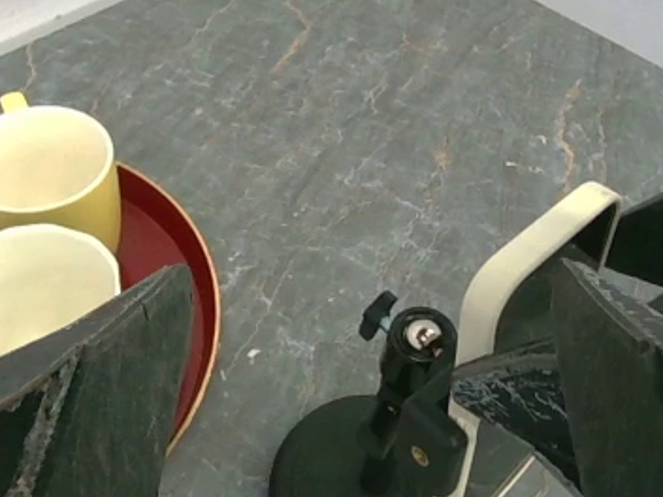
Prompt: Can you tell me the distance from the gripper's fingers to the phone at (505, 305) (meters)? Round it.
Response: ~0.07 meters

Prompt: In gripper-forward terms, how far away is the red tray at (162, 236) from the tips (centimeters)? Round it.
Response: ~22 centimeters

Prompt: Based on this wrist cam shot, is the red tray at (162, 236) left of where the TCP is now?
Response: Yes

